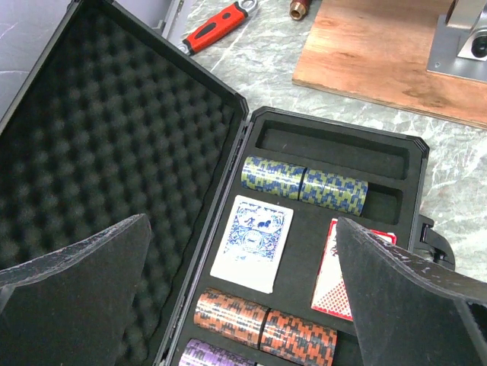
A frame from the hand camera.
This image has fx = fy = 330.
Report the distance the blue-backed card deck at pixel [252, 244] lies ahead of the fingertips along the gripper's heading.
Roughly 9 cm ahead of the tips.

